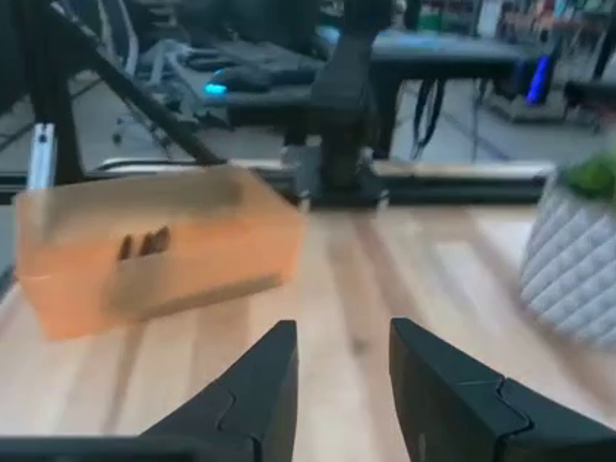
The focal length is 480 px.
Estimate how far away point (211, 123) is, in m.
0.932
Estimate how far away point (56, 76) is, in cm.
54.2
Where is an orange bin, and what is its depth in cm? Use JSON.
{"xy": [230, 258], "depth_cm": 43.1}
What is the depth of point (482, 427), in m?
0.062
